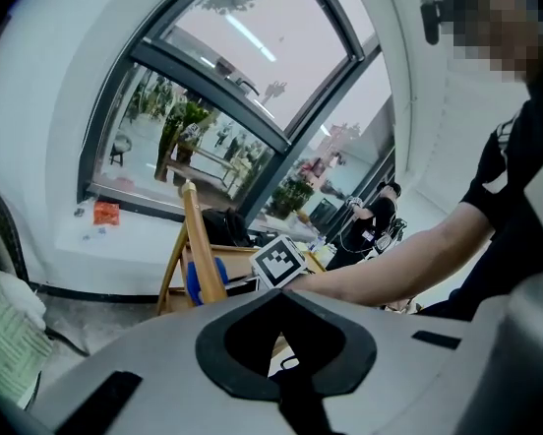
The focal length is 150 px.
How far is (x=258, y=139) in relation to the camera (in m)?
0.806

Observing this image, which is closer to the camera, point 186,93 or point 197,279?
point 197,279

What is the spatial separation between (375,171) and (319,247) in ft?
4.803

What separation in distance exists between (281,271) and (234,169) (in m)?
0.796

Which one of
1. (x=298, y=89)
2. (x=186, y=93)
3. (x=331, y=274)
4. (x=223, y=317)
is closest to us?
(x=223, y=317)

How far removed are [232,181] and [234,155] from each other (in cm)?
16.6

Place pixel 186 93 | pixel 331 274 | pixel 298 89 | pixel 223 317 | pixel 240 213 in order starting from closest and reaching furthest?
pixel 223 317 → pixel 331 274 → pixel 186 93 → pixel 298 89 → pixel 240 213

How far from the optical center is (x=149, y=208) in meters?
0.638

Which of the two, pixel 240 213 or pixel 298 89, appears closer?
pixel 298 89

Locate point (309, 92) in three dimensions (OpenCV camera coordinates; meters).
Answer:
(0.214, -0.737, 0.703)

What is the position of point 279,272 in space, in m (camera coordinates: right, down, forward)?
(0.012, 0.080, 0.208)

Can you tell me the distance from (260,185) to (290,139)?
335 mm

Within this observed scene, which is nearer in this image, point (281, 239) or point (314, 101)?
point (281, 239)

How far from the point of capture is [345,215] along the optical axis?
2150 millimetres

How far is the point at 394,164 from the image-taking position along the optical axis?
6.171 ft

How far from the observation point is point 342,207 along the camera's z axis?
2155 millimetres

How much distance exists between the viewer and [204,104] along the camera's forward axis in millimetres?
576

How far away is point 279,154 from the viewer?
2.875 feet

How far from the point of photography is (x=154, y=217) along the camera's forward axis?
670 millimetres

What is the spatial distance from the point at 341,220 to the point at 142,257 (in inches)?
92.67

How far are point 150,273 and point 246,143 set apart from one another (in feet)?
2.574

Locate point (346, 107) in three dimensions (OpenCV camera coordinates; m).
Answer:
(0.588, -0.877, 0.942)

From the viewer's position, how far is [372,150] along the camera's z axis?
1609mm
